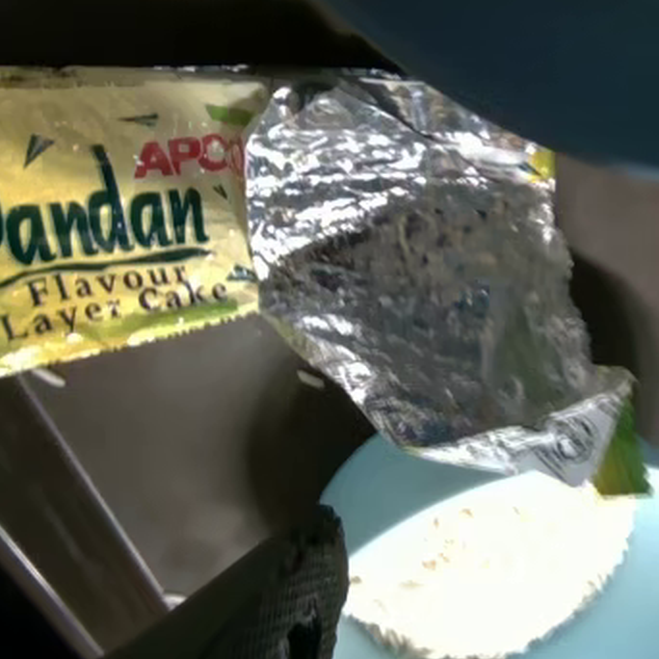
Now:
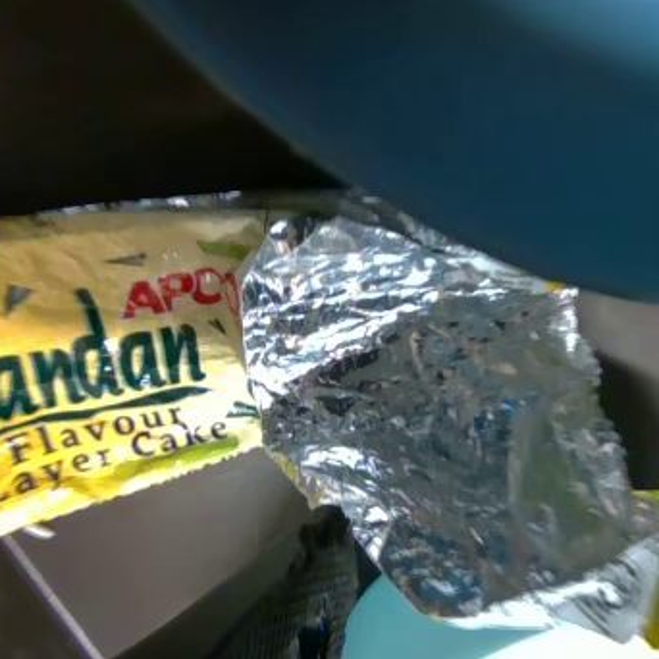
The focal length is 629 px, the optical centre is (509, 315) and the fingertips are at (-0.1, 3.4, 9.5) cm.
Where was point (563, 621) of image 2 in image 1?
[523, 466]
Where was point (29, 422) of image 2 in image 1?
[47, 269]
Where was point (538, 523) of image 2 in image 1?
[507, 391]
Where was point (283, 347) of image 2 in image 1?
[280, 220]
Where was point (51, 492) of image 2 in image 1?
[66, 335]
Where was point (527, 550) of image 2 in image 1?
[495, 411]
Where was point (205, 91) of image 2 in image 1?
out of view
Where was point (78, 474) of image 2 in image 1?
[90, 322]
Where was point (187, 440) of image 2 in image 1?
[190, 298]
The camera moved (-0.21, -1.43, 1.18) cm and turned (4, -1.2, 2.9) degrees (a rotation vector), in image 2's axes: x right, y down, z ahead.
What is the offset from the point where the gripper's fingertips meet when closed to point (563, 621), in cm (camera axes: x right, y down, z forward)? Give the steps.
Match in image 1: (523, 466)
Lens distortion: small
With the camera's turn undone = (523, 466) rotated by (-4, 1.2, -2.9) degrees = (545, 512)
Parallax in y = 512 - 621 = -109 px
Pixels from centre = 512 - 315 = 197 px
Depth = (focal length * move down - pixels from centre * move ahead) / parallax = (629 * (-1.43) - 197 * 1.18) / (-109) = (-899.47 - 232.46) / (-109) = -1131.93 / (-109) = 10.4 cm
Right of the camera = (x - centre x) * depth / focal length = (563 - 509) * 10.4 / 629 = 0.9 cm
Down from the camera = (y - centre y) * depth / focal length = (621 - 315) * 10.4 / 629 = 5.1 cm
Offset = (right, down, depth) - fingertips = (0.9, 5.1, 10.4) - (-0.1, 3.4, 9.5) = (1.0, 1.7, 0.9) cm
Is that point where the fingertips would close? no
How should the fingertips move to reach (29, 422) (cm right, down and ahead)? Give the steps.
Match in image 1: (47, 269)
Lens distortion: small
With the camera's turn undone = (47, 269) rotated by (-4, 1.2, -2.9) degrees = (67, 336)
Parallax in y = 336 - 422 = -86 px
Pixels from centre = 336 - 315 = 21 px
Depth = (focal length * move down - pixels from centre * move ahead) / parallax = (629 * (-1.43) - 21 * 1.18) / (-86) = (-899.47 - 24.78) / (-86) = -924.25 / (-86) = 10.7 cm
Right of the camera: about -8.3 cm
Down from the camera: about 1.9 cm
Offset = (right, down, depth) - fingertips = (-8.3, 1.9, 10.7) - (-0.1, 3.4, 9.5) = (-8.2, -1.5, 1.2) cm
Is that point where the fingertips would close? no
